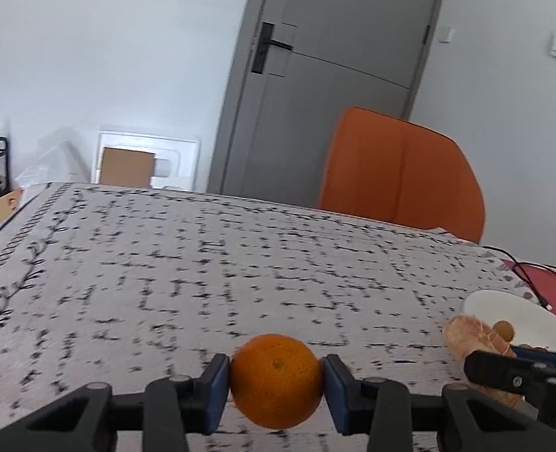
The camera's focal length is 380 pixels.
Q: From this vantage point, how far off is point [177, 323]? Reply in plain English.
A: The z-distance from the camera to point [177, 323] is 10.0 in.
Q: Where along the depth axis is point [400, 113], counting from the camera? Reply in plain English.
A: The camera depth at point [400, 113] is 69.9 in.
Q: Straight-line distance, point [433, 371] to point [47, 201]? Reply in plain English.
A: A string stretched from point [433, 371] to point [47, 201] would measure 17.3 in.
Q: What is the Euclidean distance between point [211, 321] and point [445, 256]? Reply in plain English.
A: The estimated distance from point [445, 256] to point [211, 321] is 14.6 in.
